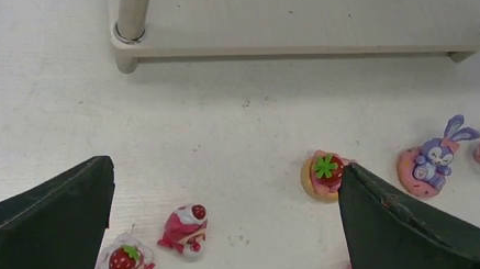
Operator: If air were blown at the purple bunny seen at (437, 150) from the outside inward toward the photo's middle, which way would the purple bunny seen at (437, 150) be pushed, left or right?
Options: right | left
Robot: left
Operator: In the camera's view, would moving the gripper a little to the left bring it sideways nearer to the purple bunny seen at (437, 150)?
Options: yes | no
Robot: no
